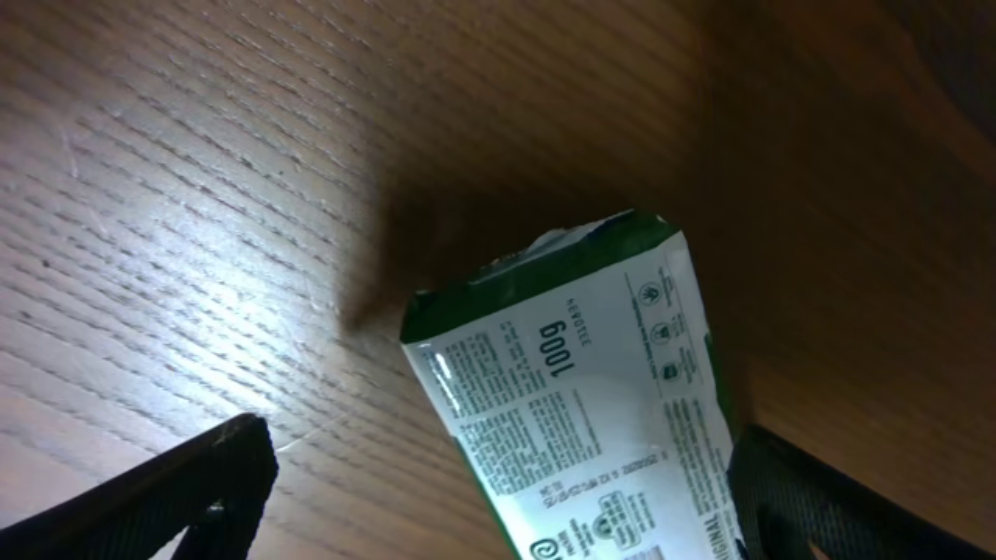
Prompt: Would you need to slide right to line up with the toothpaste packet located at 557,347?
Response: yes

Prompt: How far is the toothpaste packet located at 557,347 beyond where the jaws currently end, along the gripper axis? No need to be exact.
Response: ~1 cm

